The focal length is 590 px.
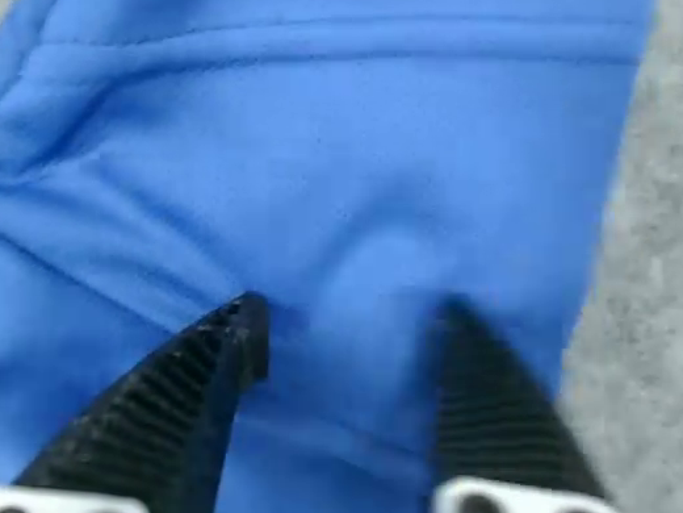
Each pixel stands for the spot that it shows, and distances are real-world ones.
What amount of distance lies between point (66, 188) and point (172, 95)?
27mm

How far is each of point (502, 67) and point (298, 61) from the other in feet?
0.12

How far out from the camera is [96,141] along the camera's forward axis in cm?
10.8

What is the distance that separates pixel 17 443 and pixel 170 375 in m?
0.04

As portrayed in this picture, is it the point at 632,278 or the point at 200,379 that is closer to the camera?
the point at 200,379

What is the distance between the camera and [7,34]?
0.326ft

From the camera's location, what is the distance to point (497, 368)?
10.7 cm

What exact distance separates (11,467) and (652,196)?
140 millimetres

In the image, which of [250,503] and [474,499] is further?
[250,503]

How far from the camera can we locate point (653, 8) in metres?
0.11

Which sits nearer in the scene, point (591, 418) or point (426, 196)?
point (426, 196)

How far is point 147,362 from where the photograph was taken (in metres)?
0.10

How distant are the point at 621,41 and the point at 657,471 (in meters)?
0.10

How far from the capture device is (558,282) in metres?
0.12

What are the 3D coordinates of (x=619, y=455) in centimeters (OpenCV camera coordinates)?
(6.3, 4.5, 14.3)

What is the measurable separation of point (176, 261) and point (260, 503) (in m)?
0.06

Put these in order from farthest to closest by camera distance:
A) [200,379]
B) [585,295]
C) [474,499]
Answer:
[585,295] → [200,379] → [474,499]

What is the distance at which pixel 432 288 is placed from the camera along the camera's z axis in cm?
11.9

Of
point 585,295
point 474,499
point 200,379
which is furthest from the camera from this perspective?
point 585,295

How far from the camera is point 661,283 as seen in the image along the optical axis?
5.06 inches

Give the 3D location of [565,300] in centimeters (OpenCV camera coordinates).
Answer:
(4.4, 0.9, 12.1)

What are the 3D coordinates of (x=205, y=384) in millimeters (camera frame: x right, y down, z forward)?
(-24, 22, 103)

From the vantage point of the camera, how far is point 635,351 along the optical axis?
0.437ft
